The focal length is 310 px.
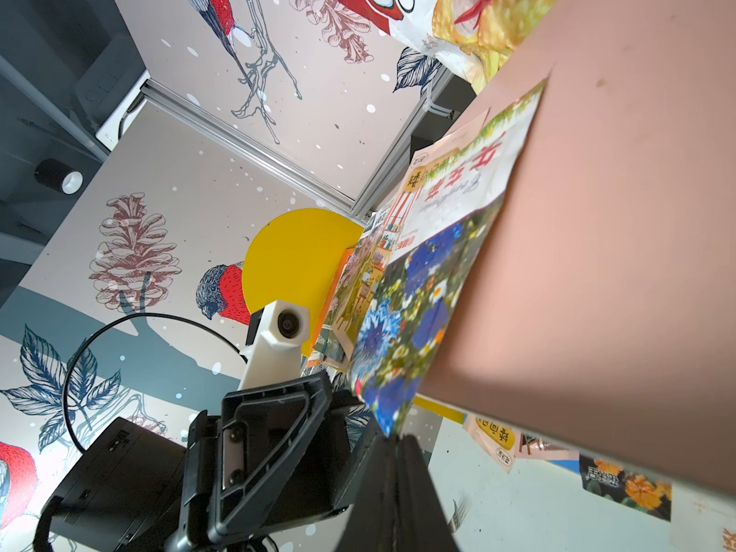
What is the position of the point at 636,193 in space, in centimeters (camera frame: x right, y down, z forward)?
(5.6, -1.6, 6.0)

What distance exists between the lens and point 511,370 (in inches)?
2.94

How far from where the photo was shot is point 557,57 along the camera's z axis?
0.123 metres

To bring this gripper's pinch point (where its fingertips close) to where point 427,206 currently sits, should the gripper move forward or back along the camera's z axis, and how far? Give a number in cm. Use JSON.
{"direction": "forward", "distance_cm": 9.5}

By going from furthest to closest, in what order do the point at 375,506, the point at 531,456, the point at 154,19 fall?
1. the point at 154,19
2. the point at 531,456
3. the point at 375,506

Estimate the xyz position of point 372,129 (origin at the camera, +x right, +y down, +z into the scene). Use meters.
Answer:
(0.010, -0.249, 0.563)

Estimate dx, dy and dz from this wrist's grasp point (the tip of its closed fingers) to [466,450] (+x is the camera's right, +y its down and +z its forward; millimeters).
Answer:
(205, 300, 562)

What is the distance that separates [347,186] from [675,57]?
2.390ft

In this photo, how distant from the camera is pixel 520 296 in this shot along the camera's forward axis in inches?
3.15

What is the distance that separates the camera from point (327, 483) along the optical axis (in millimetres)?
201

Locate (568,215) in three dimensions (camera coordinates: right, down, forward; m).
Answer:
(0.051, -0.014, 0.075)

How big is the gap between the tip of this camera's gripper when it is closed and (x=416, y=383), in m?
0.020

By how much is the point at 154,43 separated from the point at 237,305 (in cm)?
50.1

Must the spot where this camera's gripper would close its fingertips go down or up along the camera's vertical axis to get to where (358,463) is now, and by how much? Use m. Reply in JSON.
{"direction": "down", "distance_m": 0.054}

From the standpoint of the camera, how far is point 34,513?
62.7 cm

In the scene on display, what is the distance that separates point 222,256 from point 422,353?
2.436 ft

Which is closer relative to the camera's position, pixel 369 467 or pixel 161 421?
pixel 369 467

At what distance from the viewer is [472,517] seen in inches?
22.47

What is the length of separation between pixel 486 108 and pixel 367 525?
0.670 ft

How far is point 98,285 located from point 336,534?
2.427ft

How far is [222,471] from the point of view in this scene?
6.57 inches

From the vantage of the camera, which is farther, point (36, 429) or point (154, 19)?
point (36, 429)

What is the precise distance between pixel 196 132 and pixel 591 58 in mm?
852

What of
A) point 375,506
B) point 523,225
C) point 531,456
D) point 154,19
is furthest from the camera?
point 154,19

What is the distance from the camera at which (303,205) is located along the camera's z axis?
81.5 cm

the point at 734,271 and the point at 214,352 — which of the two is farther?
the point at 214,352

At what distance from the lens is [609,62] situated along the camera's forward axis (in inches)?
3.47
